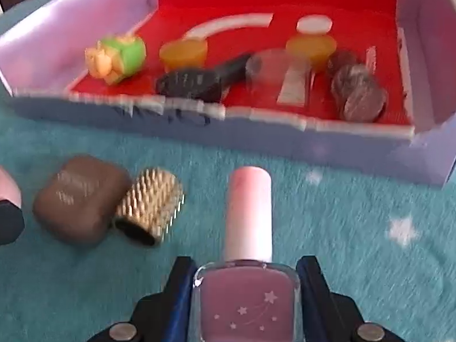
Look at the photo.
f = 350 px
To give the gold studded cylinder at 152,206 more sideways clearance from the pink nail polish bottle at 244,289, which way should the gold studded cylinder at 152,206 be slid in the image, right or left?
left
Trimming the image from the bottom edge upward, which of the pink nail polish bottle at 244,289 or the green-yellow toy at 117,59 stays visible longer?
the green-yellow toy
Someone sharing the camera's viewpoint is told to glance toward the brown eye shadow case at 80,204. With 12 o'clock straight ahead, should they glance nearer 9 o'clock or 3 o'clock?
9 o'clock
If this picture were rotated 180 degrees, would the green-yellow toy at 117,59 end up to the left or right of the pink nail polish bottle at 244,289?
right
